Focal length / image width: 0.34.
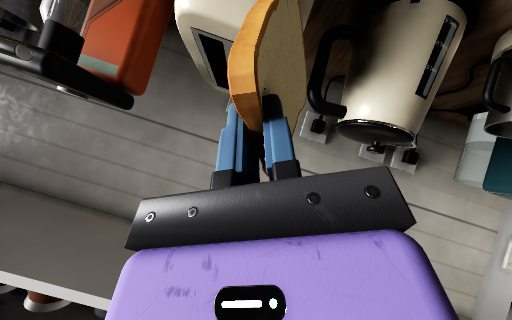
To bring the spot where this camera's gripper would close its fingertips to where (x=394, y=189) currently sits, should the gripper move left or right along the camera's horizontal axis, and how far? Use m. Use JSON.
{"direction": "right", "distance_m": 0.040}

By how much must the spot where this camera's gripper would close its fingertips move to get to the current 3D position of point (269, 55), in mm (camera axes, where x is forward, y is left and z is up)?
(-19, -5, 34)

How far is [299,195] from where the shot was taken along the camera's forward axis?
0.06 metres

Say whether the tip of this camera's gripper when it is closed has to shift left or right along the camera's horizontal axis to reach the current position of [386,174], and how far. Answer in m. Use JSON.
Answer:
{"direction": "right", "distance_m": 0.039}

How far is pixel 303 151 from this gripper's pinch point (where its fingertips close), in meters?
0.49

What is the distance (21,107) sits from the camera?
550 millimetres

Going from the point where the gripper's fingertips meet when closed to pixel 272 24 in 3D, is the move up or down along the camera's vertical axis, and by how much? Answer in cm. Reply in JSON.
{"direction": "up", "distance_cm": 4.9}

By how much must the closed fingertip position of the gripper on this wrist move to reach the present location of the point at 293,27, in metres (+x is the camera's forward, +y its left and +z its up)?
(0.010, -0.025, 0.070)

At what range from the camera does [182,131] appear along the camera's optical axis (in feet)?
1.89

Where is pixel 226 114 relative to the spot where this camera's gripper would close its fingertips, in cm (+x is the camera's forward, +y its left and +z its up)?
(45.5, 9.3, 11.3)

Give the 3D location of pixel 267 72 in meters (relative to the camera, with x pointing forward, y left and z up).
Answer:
(0.110, -0.007, 0.051)

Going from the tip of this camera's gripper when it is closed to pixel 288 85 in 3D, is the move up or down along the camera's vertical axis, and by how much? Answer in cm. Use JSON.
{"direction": "up", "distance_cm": 3.2}

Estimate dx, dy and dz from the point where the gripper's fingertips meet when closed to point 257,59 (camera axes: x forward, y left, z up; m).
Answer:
(-0.045, 0.002, 0.018)

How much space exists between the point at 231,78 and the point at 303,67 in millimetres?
120

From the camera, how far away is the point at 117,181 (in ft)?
1.86

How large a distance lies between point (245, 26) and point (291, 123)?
0.09 meters

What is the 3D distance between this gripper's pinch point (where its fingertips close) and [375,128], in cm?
23.6

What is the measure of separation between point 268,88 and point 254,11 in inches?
1.57

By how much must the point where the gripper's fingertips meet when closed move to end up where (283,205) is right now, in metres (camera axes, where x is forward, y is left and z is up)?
(-0.066, -0.007, -0.042)

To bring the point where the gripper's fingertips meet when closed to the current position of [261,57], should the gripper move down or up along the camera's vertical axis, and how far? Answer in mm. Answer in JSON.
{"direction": "up", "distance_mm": 24}
